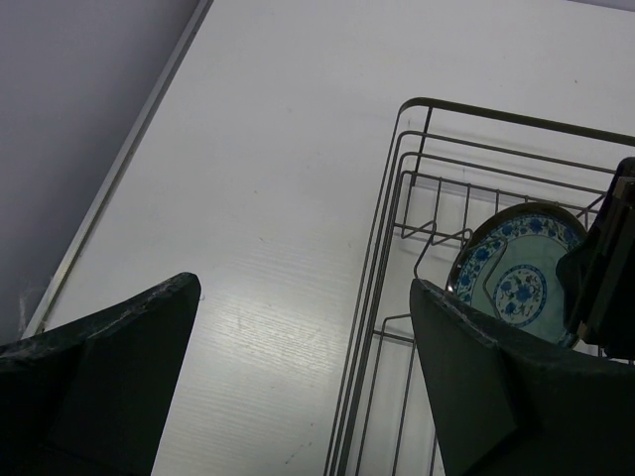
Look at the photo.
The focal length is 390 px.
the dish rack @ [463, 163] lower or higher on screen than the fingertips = higher
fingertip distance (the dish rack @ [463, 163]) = 34 centimeters
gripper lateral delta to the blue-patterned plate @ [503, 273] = 16 centimeters right
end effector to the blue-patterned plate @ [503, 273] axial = 11 centimeters
